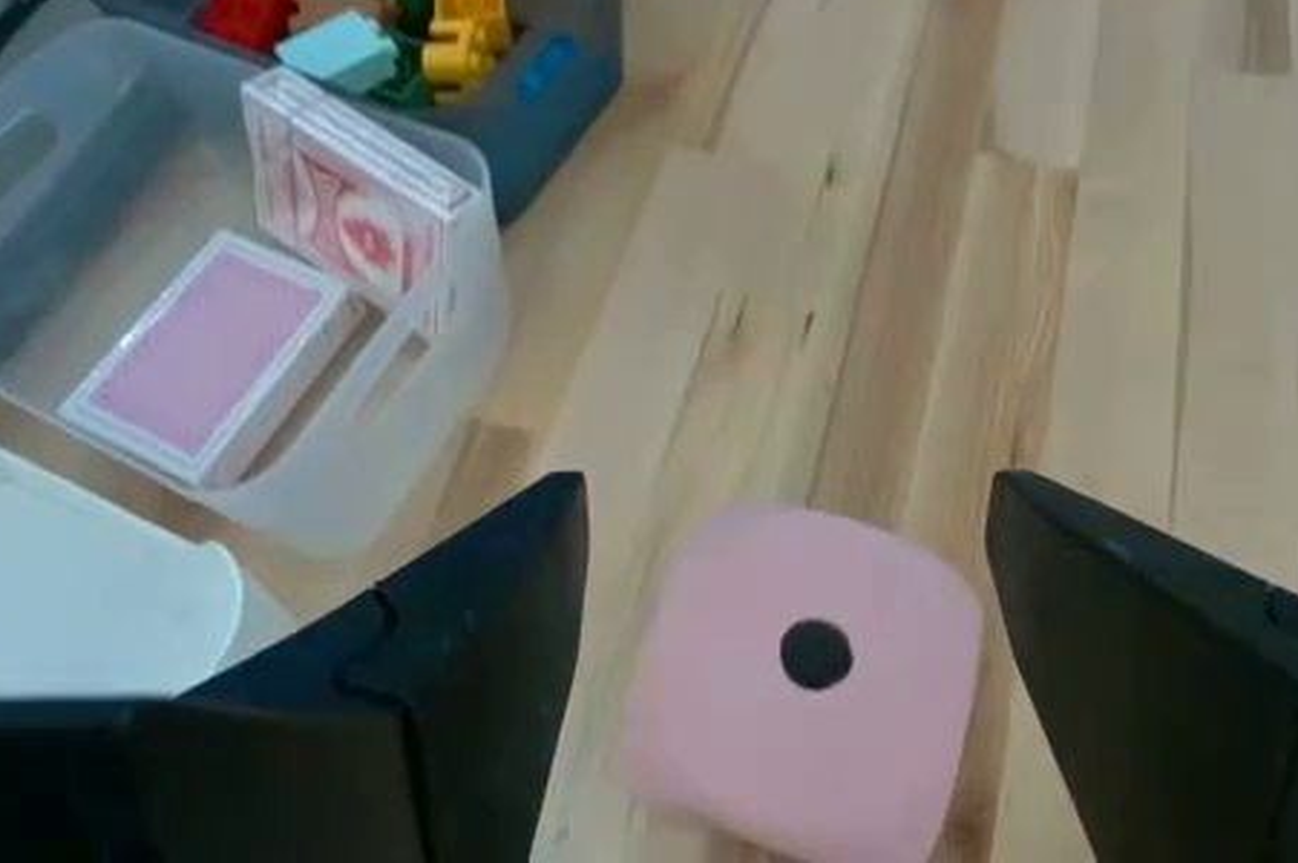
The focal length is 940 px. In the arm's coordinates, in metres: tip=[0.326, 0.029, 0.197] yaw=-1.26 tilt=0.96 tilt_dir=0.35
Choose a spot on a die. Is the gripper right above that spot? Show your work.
Die: pixel (795, 688)
Where the gripper would land: (798, 748)
Offset right in the image ~ 0.000 m
Offset up in the image ~ 0.013 m
Image right, in the arm's axes = (cos(yaw), sin(yaw)) = (cos(-1.26), sin(-1.26)) = (0.306, -0.952)
Image up, in the arm's axes = (-sin(yaw), cos(yaw)) = (0.952, 0.306)
Move = offset right * image right + offset up * image up = 0.000 * (0.306, -0.952) + 0.013 * (0.952, 0.306) = (0.012, 0.004) m
Goal = tip + move = (0.326, 0.029) + (0.012, 0.004) = (0.338, 0.033) m
Distance to move = sqrt(0.012**2 + 0.004**2) = 0.013 m
Lined up (within 0.02 m)? 0.013 < 0.02, so yes
